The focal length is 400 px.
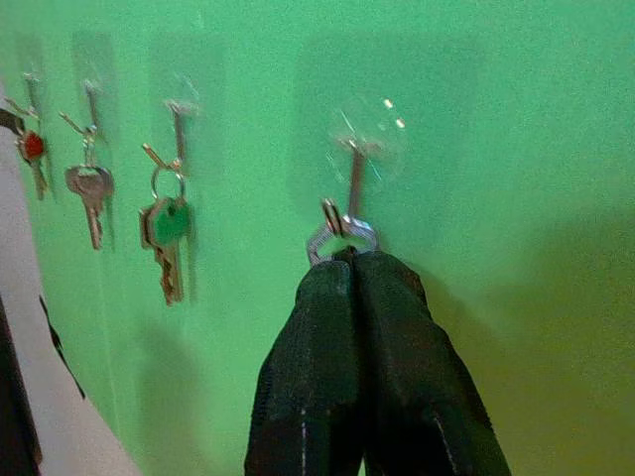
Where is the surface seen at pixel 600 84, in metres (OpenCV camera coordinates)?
(0.049, -0.026, 0.069)

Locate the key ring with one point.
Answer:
[340, 238]

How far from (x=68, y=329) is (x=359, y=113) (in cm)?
37.5

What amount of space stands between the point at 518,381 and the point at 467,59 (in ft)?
0.24

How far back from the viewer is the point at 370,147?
10.3 centimetres

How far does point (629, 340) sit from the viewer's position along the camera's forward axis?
75mm

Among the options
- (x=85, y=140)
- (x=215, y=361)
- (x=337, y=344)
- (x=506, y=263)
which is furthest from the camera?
(x=85, y=140)

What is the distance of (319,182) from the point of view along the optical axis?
0.385 ft

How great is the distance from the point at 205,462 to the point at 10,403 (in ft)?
2.31

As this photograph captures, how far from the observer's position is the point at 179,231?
0.543 ft

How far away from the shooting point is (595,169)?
7.3cm

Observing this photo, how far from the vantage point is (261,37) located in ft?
0.39

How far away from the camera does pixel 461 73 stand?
0.277ft

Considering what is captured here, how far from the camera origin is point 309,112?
11.4 centimetres

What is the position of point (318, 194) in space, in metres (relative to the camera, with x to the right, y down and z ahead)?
(0.000, -0.011, 0.118)

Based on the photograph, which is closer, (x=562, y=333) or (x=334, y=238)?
(x=562, y=333)

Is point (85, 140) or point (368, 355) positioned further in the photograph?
point (85, 140)

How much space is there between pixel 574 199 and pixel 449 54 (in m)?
0.04
